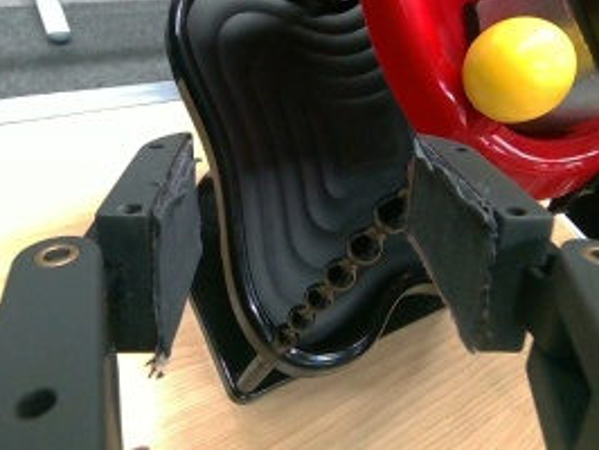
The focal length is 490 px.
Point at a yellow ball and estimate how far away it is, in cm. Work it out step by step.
Position in the image: (519, 70)
Edges: (497, 26), (541, 113)
Span in pixels = sqrt((541 - 497)^2 + (113 - 26)^2) = 97 px
True span: about 2.9 cm
Distance = focal length * true span / span in pixels = 490 * 2.9 / 97 = 14.6 cm
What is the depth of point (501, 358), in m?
0.498
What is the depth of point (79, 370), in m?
0.053
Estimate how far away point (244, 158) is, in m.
0.345
